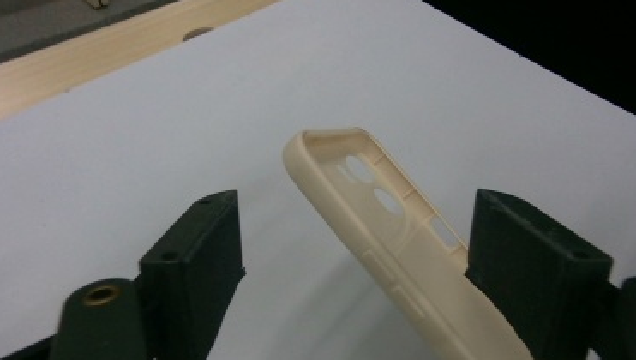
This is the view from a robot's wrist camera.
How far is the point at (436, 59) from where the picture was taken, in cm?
40.4 centimeters

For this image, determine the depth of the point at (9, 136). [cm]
28.9 centimeters

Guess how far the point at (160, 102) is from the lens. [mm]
327 millimeters

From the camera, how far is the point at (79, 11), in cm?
147.0 centimeters

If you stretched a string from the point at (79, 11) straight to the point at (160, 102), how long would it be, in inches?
59.3 inches

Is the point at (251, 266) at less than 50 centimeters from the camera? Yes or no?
yes

